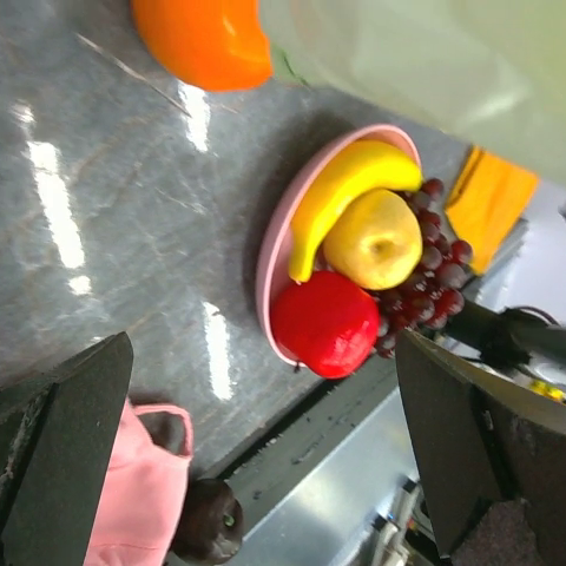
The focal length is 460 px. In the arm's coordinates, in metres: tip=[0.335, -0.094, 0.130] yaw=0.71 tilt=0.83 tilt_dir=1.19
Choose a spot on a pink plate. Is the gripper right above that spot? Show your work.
Pink plate: pixel (272, 277)
Where the gripper would land: (87, 232)
Offset right in the picture ≈ 0.116 m
Offset up in the picture ≈ -0.068 m
Picture right, in the arm's axes = (cos(yaw), sin(yaw)) = (cos(0.71), sin(0.71)) = (0.758, 0.652)
Picture up, in the arm's axes = (-sin(yaw), cos(yaw)) = (-0.652, 0.758)
Move = offset right × picture right + offset up × picture up = 0.116 × (0.758, 0.652) + (-0.068) × (-0.652, 0.758) = (0.132, 0.024) m
Goal = tip + move = (0.335, -0.094) + (0.132, 0.024) = (0.467, -0.070) m
Length of the move = √(0.132² + 0.024²) = 0.134 m
Lined up (within 0.02 m)? 0.134 ≥ 0.02, so no
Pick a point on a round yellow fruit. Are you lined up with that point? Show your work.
Round yellow fruit: pixel (374, 244)
Where the gripper would land: (87, 232)
Offset right in the picture ≈ 0.172 m
Offset up in the picture ≈ -0.047 m
Picture right, in the arm's axes = (cos(yaw), sin(yaw)) = (cos(0.71), sin(0.71)) = (0.758, 0.652)
Picture up, in the arm's axes = (-sin(yaw), cos(yaw)) = (-0.652, 0.758)
Move = offset right × picture right + offset up × picture up = 0.172 × (0.758, 0.652) + (-0.047) × (-0.652, 0.758) = (0.161, 0.077) m
Goal = tip + move = (0.335, -0.094) + (0.161, 0.077) = (0.496, -0.017) m
Length of the move = √(0.161² + 0.077²) = 0.178 m
Lined up (within 0.02 m)? 0.178 ≥ 0.02, so no
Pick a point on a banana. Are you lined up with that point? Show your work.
Banana: pixel (369, 164)
Where the gripper would land: (87, 232)
Offset right in the picture ≈ 0.180 m
Offset up in the picture ≈ 0.004 m
Picture right, in the arm's axes = (cos(yaw), sin(yaw)) = (cos(0.71), sin(0.71)) = (0.758, 0.652)
Picture up, in the arm's axes = (-sin(yaw), cos(yaw)) = (-0.652, 0.758)
Move = offset right × picture right + offset up × picture up = 0.180 × (0.758, 0.652) + 0.004 × (-0.652, 0.758) = (0.134, 0.120) m
Goal = tip + move = (0.335, -0.094) + (0.134, 0.120) = (0.469, 0.026) m
Length of the move = √(0.134² + 0.120²) = 0.180 m
Lined up (within 0.02 m)? 0.180 ≥ 0.02, so no
